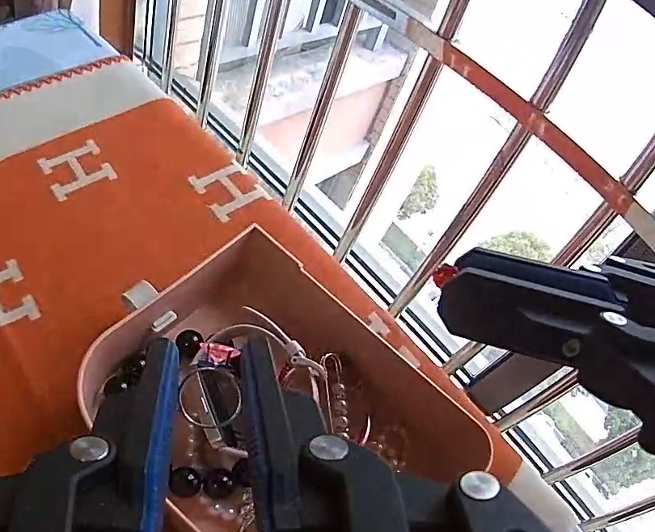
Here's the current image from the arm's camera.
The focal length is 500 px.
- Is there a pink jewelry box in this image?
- Yes.
